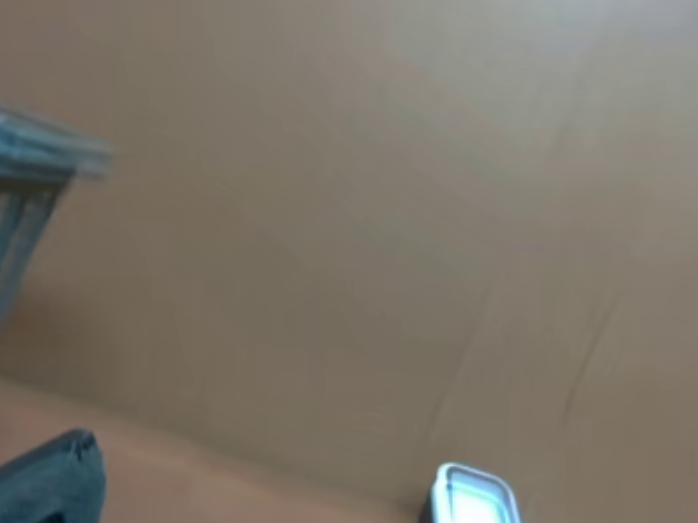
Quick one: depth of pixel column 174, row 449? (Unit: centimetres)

64.6cm

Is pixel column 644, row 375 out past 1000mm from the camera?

no

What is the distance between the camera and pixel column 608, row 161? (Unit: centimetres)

62.7cm

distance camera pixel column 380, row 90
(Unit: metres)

0.619m

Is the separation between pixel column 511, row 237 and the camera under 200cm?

yes

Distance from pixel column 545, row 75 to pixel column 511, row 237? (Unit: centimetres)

18.4cm

